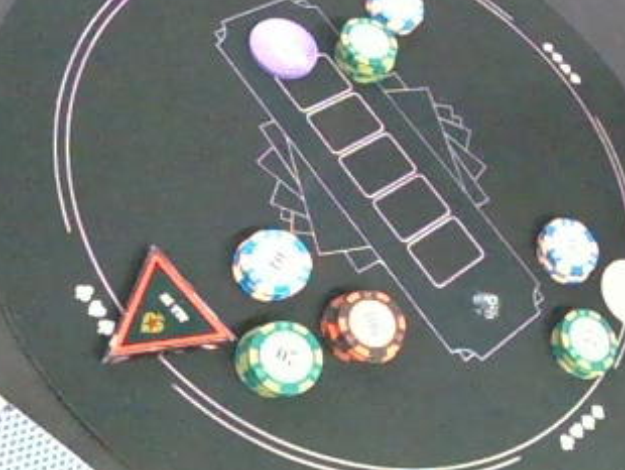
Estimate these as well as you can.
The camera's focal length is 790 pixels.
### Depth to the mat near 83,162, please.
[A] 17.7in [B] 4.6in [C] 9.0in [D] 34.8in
A

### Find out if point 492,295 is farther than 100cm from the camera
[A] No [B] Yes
A

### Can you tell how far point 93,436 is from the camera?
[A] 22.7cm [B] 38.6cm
B

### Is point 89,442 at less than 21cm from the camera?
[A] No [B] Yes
A

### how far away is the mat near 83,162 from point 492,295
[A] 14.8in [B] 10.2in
B

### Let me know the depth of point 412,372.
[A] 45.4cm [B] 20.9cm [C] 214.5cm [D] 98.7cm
A

